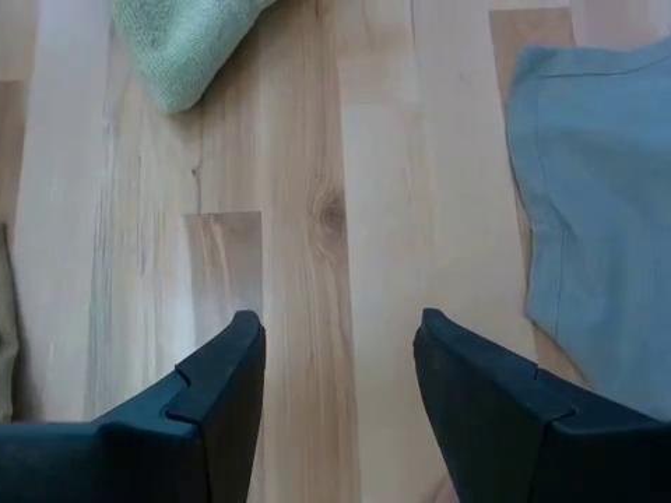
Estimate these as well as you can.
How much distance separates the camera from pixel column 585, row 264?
22 cm
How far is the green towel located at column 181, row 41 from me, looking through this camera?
22 cm
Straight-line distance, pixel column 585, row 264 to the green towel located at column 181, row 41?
22 cm
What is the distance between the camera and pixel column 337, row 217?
24 cm
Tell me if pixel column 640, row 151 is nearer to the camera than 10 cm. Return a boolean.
False
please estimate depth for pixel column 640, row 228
22 cm
